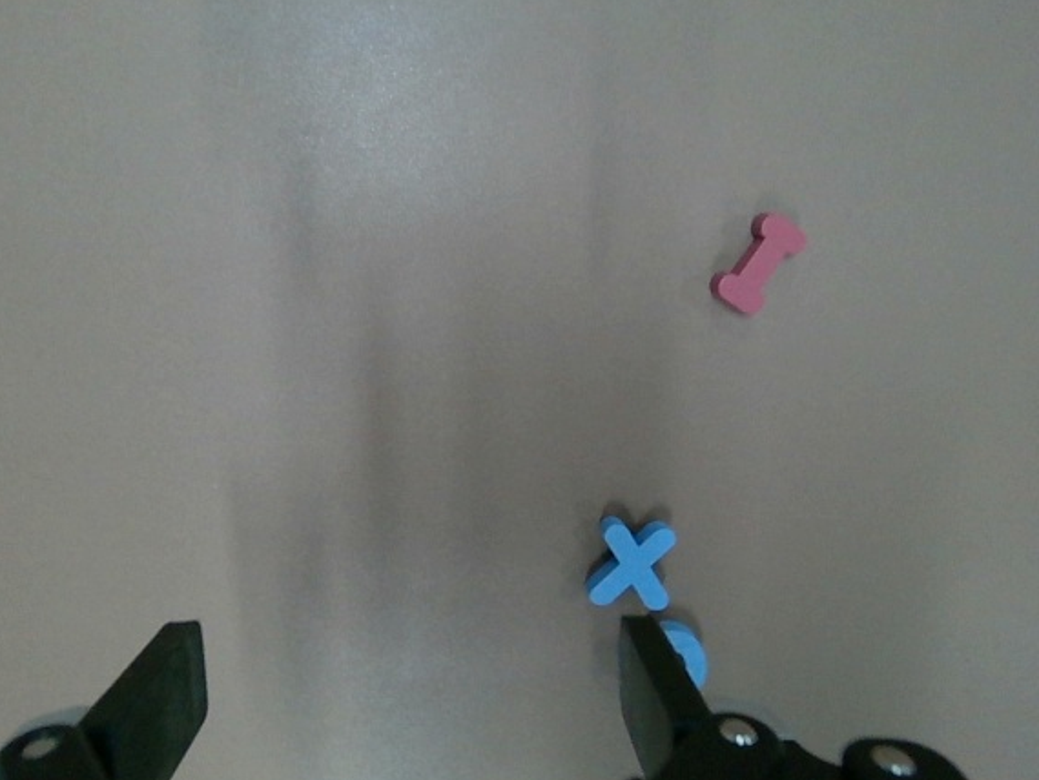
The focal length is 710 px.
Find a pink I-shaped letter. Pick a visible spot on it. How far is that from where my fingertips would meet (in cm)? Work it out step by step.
Where the fingertips would meet: at (413, 629), depth ≈ 16.4 cm
Pink I-shaped letter: at (777, 241), depth ≈ 23.0 cm
Ahead = object depth − fingertip depth = 23.0 − 16.4 = 6.6 cm
Right of the fingertips ≈ 11.5 cm
Down from the fingertips ≈ -10.3 cm
Total distance = √(ahead² + right² + down²) = √(6.6² + 11.5² + (-10.3)²) = 16.8 cm
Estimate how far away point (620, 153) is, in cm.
22.8
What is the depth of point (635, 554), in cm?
24.8
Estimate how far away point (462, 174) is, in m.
0.227
